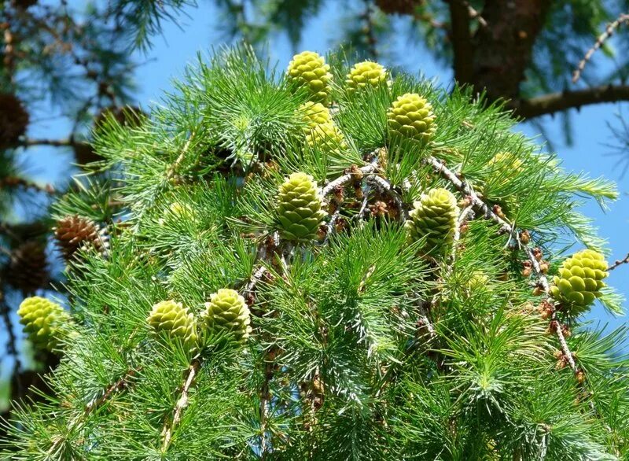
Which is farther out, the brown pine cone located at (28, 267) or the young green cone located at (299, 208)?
the brown pine cone

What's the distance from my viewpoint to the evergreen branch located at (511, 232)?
approximately 22.1 inches

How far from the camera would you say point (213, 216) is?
approximately 22.8 inches

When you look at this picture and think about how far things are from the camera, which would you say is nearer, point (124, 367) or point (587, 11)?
point (124, 367)

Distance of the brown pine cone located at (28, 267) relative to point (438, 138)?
approximately 15.2 inches

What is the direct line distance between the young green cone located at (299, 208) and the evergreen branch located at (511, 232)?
approximately 3.8 inches

